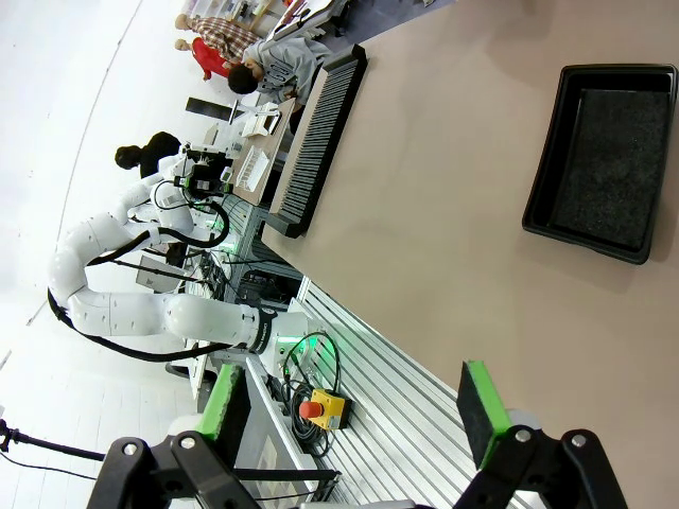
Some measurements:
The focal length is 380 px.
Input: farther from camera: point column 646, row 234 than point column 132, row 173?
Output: no
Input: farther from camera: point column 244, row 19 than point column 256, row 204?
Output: yes
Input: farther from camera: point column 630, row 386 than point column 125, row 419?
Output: no
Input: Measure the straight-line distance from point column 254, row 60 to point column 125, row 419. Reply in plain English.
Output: Just about 3.45 metres.
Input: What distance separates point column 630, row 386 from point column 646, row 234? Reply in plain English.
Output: About 0.12 metres apart.
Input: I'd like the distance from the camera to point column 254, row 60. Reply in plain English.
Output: It's roughly 2.21 metres from the lens.
